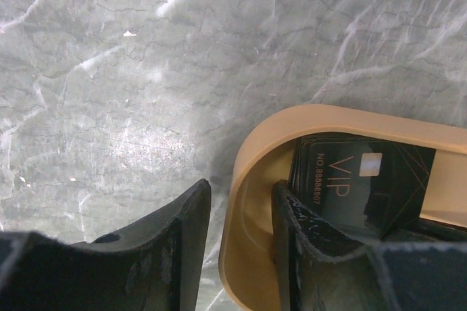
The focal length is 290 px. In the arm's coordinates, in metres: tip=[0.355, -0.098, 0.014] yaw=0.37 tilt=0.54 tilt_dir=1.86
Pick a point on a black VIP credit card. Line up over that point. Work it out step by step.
Black VIP credit card: pixel (359, 175)
Going straight down, the gripper lands at: (240, 184)
Gap right in the image ≈ 0.052 m
Gap up in the image ≈ 0.015 m
Image right, in the arm's axes = (cos(yaw), sin(yaw)) = (cos(0.37), sin(0.37)) = (0.932, 0.362)
Image up, in the arm's axes = (-sin(yaw), cos(yaw)) = (-0.362, 0.932)
Move = gap right × image right + gap up × image up = 0.052 × (0.932, 0.362) + 0.015 × (-0.362, 0.932) = (0.043, 0.033) m
New position = tip + move = (0.355, -0.098) + (0.043, 0.033) = (0.398, -0.065) m
Distance to move = √(0.043² + 0.033²) = 0.054 m
Lined up to begin with (within 0.02 m)? 0.054 ≥ 0.02, so no
